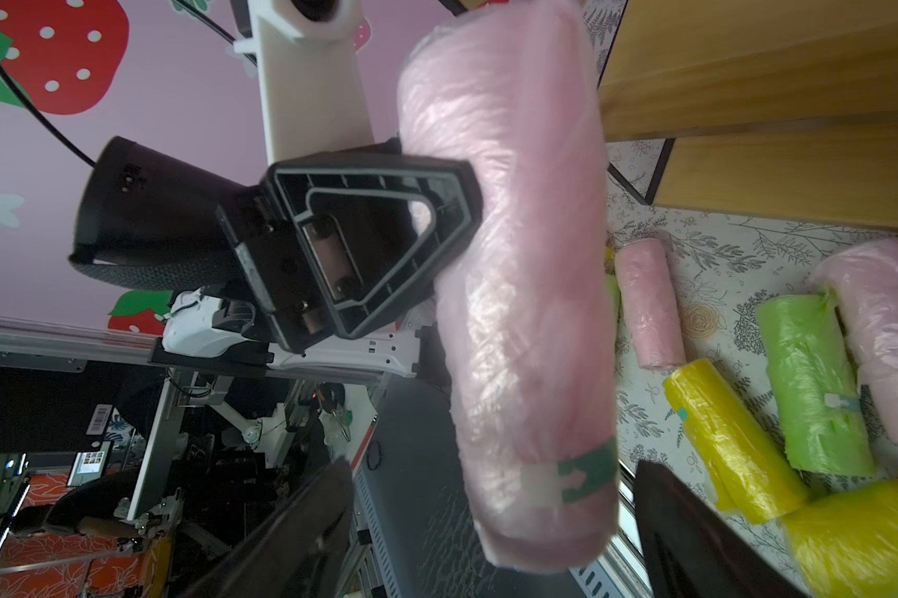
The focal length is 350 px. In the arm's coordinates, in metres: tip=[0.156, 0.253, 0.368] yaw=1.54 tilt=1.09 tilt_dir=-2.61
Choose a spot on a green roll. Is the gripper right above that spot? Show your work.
Green roll: at (809, 369)
Spot straight below the gripper: (755, 457)
Error right in the image ≈ 0.052 m
Error up in the image ≈ 0.065 m
Image right, in the arm's axes = (cos(yaw), sin(yaw)) = (cos(1.54), sin(1.54)) = (0.031, 1.000)
Image up, in the arm's axes = (-sin(yaw), cos(yaw)) = (-1.000, 0.031)
Move = error right × image right + error up × image up = 0.052 × (0.031, 1.000) + 0.065 × (-1.000, 0.031) = (-0.063, 0.054) m
Goal = tip + move = (0.156, 0.253) + (-0.063, 0.054) = (0.093, 0.307) m
Distance to move = √((-0.063)² + 0.054²) = 0.083 m
Lined up (within 0.02 m)? 0.083 ≥ 0.02, so no
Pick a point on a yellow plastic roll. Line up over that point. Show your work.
Yellow plastic roll: at (757, 484)
Spot straight below the gripper: (755, 457)
Error right in the image ≈ -0.003 m
Error up in the image ≈ -0.019 m
Image right, in the arm's axes = (cos(yaw), sin(yaw)) = (cos(1.54), sin(1.54)) = (0.031, 1.000)
Image up, in the arm's axes = (-sin(yaw), cos(yaw)) = (-1.000, 0.031)
Move = error right × image right + error up × image up = -0.003 × (0.031, 1.000) + (-0.019) × (-1.000, 0.031) = (0.019, -0.004) m
Goal = tip + move = (0.156, 0.253) + (0.019, -0.004) = (0.175, 0.249) m
Distance to move = √(0.019² + (-0.004)²) = 0.019 m
Lined up before the move (within 0.02 m)? 0.019 < 0.02, so yes
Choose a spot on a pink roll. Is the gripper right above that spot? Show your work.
Pink roll: at (639, 261)
Spot straight below the gripper: (755, 457)
Error right in the image ≈ -0.069 m
Error up in the image ≈ 0.198 m
Image right, in the arm's axes = (cos(yaw), sin(yaw)) = (cos(1.54), sin(1.54)) = (0.031, 1.000)
Image up, in the arm's axes = (-sin(yaw), cos(yaw)) = (-1.000, 0.031)
Move = error right × image right + error up × image up = -0.069 × (0.031, 1.000) + 0.198 × (-1.000, 0.031) = (-0.200, -0.063) m
Goal = tip + move = (0.156, 0.253) + (-0.200, -0.063) = (-0.044, 0.190) m
Distance to move = √((-0.200)² + (-0.063)²) = 0.210 m
Lined up (within 0.02 m)? 0.210 ≥ 0.02, so no
